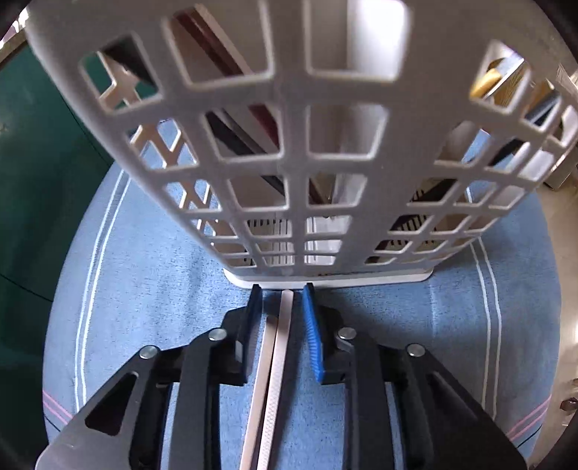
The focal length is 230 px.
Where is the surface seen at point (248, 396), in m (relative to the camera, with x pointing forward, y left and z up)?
(0.112, 0.024, -0.098)

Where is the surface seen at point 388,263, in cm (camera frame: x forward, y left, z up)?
(11.8, -5.5, -1.6)

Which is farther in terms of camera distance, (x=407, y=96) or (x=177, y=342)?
(x=177, y=342)

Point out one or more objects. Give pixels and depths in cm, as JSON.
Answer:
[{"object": "upright white lattice holder", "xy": [297, 148], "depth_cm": 4.8}]

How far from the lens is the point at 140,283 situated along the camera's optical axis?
5.87 inches

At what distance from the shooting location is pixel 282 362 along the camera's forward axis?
120 millimetres

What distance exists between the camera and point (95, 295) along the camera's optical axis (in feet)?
0.473

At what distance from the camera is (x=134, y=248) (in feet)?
0.538

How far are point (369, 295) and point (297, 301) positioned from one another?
0.151 feet

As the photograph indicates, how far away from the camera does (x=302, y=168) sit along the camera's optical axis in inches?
2.13

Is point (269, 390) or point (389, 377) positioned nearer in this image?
point (389, 377)

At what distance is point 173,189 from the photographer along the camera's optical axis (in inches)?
7.17

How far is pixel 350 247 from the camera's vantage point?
0.316ft

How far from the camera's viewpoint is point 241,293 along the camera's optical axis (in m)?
0.144

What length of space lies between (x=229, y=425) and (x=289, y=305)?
0.296 ft

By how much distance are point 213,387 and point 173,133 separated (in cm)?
25.9

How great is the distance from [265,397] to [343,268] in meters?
0.090

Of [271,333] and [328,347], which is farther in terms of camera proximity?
[271,333]
